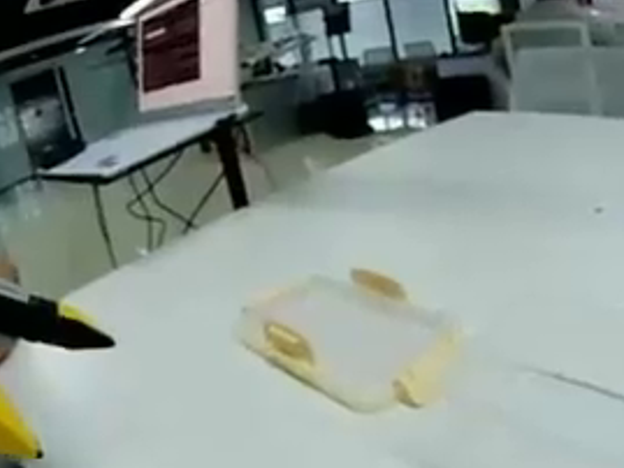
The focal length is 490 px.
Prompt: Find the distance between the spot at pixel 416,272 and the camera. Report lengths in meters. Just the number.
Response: 0.458

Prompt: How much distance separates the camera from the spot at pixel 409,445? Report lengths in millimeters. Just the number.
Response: 261

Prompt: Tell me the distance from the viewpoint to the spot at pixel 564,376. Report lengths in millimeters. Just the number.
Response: 281

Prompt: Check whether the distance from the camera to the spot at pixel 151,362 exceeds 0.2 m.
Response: yes

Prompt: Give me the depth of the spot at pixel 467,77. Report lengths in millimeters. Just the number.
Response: 4403

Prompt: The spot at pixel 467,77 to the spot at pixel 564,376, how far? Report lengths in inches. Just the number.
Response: 181.8

